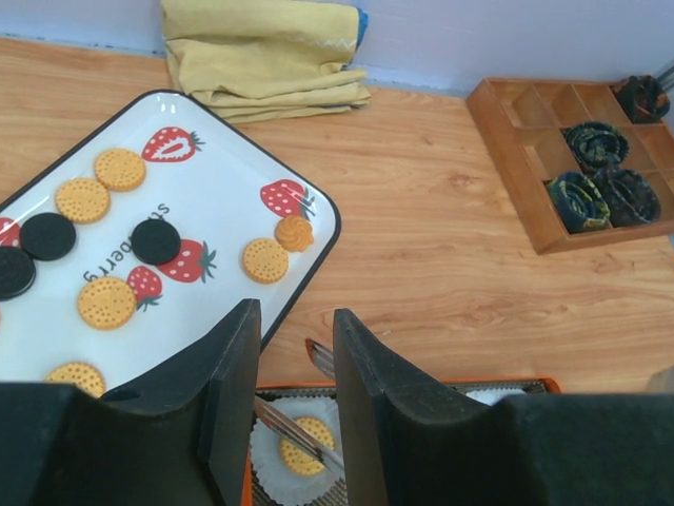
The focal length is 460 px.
- the white strawberry-print tray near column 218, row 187 from gripper fingertips: 36.4 centimetres
